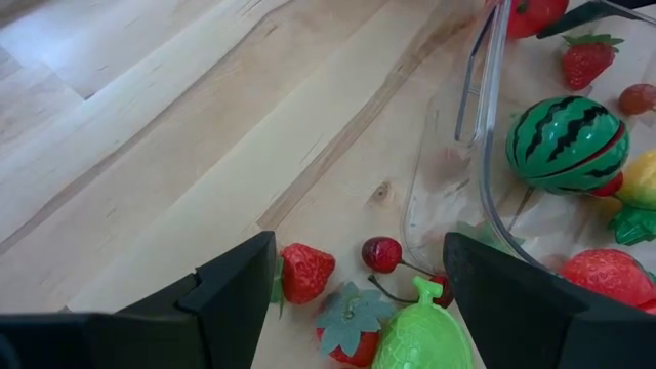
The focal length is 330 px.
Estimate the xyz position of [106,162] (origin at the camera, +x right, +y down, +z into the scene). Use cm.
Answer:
(-13.5, -1.5, 19.8)

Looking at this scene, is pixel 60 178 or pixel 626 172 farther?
pixel 626 172

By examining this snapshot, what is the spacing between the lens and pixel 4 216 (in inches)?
7.12

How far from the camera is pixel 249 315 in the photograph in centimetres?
8.1

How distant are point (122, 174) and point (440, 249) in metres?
0.20

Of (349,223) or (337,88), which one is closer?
(349,223)

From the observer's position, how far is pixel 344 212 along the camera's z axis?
211 mm

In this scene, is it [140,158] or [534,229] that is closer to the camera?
[140,158]

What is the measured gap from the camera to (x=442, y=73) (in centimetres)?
25.7

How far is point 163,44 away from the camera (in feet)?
0.75

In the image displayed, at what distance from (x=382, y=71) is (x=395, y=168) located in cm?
7.8

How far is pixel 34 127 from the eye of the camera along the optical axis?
0.20 meters

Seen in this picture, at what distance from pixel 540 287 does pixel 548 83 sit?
10.51 inches

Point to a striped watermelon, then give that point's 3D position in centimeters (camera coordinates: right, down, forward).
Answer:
[566,144], at (13.3, -2.5, 18.6)

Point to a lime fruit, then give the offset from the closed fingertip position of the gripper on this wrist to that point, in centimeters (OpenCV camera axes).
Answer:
(425, 333), offset (3.6, 5.2, 5.2)

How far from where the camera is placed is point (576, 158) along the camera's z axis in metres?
0.18

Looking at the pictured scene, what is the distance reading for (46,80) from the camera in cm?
20.7

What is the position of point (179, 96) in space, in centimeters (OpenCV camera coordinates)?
(-9.9, -6.0, 21.8)

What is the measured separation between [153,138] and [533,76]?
0.29 metres
